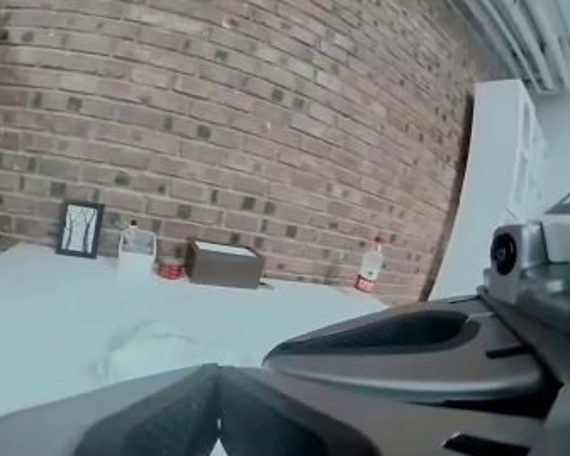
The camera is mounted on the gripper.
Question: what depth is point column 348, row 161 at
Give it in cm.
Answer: 94.7 centimeters.

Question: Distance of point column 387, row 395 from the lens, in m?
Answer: 0.072 meters.

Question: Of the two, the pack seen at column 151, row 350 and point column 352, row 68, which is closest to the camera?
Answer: The pack seen at column 151, row 350.

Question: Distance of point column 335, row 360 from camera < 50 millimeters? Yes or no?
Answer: No.

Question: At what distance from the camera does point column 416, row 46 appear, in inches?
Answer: 41.3 inches.

